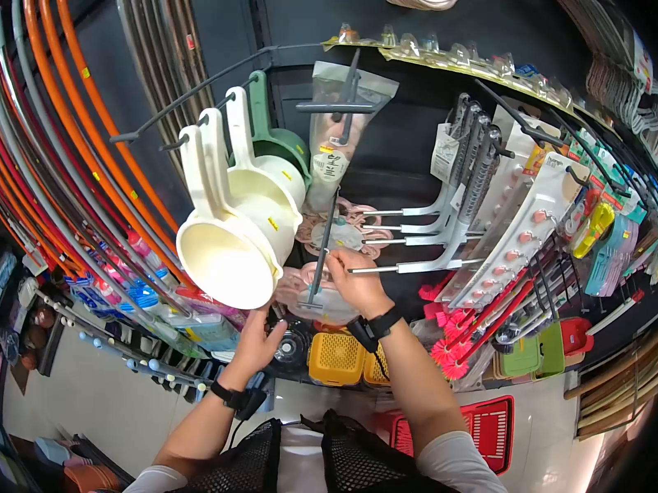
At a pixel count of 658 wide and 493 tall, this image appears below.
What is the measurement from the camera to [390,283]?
3.732 ft

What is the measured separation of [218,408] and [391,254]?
0.823 metres

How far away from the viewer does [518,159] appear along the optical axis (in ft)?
0.956

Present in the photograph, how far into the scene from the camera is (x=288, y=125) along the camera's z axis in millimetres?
514

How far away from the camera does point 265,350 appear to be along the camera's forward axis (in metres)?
0.419

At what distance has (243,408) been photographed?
1.227 ft

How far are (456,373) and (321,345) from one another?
611 mm

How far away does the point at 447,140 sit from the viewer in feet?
0.884

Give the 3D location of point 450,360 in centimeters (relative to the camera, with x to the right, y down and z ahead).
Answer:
(42.2, 38.8, 73.2)

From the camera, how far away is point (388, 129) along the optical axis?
52.5cm

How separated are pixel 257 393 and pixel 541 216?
538 millimetres

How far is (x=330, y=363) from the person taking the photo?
1.080m

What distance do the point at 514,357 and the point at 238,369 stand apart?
125.1 centimetres

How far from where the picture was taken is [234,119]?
0.298 m

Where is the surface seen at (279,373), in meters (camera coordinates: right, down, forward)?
(-0.234, 0.636, 1.135)

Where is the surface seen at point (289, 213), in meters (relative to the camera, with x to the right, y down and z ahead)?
(-0.061, -0.052, 0.389)

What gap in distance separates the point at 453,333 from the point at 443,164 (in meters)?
0.708
